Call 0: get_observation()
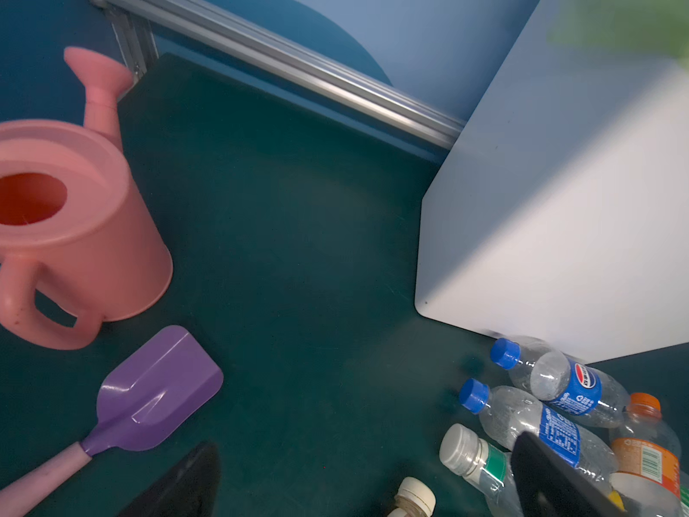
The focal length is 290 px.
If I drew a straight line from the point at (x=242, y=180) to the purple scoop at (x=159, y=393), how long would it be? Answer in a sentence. The actual distance between the point at (x=242, y=180) and the purple scoop at (x=159, y=393) is close to 9.3 inches.
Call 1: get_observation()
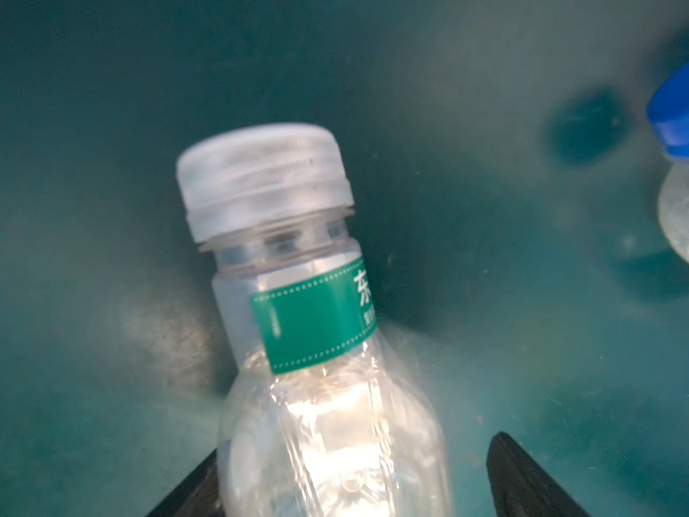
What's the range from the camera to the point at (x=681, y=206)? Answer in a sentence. The estimated depth of the point at (x=681, y=206) from the camera is 3.9 inches.
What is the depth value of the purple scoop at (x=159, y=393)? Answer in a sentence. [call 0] The distance between the camera and the purple scoop at (x=159, y=393) comes out to 9.4 inches.
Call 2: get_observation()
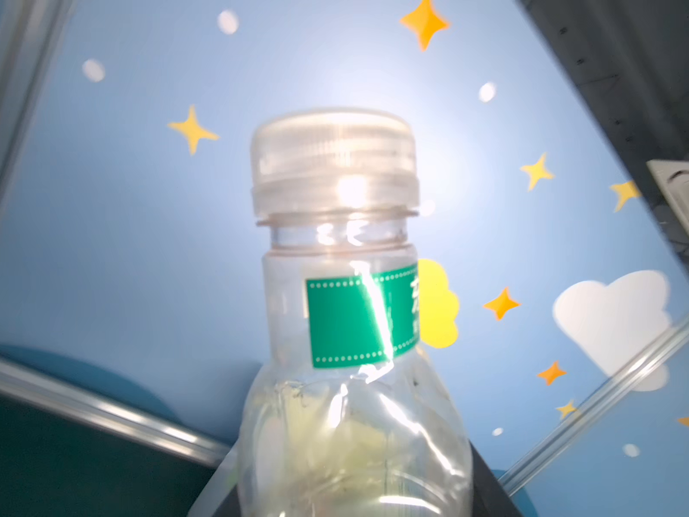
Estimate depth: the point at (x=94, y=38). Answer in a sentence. Measured from the camera, the point at (x=94, y=38) is 14.1 inches away.
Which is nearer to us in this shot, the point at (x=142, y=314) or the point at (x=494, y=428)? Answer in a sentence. Of the point at (x=142, y=314) and the point at (x=494, y=428), nearest the camera position is the point at (x=142, y=314).
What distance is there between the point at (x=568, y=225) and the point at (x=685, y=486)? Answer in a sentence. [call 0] The distance from the point at (x=568, y=225) to the point at (x=685, y=486) is 13.9 inches.
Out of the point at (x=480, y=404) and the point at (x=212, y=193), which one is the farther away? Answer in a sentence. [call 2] Out of the point at (x=480, y=404) and the point at (x=212, y=193), the one further from the camera is the point at (x=480, y=404).
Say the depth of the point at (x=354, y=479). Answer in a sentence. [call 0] The camera sees the point at (x=354, y=479) at a depth of 9.9 inches.
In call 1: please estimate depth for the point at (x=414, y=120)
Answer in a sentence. From where the picture was taken, the point at (x=414, y=120) is about 3.9 inches away.
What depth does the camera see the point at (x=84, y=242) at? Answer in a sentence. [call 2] The point at (x=84, y=242) is at a depth of 17.1 inches.
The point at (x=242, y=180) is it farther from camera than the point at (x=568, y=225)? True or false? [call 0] True.
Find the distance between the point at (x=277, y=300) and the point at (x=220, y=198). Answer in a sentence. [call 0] distance from the point at (x=277, y=300) to the point at (x=220, y=198) is roughly 5.4 inches
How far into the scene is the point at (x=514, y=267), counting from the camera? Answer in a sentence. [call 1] The image puts the point at (x=514, y=267) at a depth of 4.5 inches.
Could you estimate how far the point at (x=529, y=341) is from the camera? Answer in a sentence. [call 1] The camera sees the point at (x=529, y=341) at a depth of 4.9 inches.
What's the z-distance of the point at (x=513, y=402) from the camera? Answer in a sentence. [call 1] The distance between the lens and the point at (x=513, y=402) is 5.1 inches.
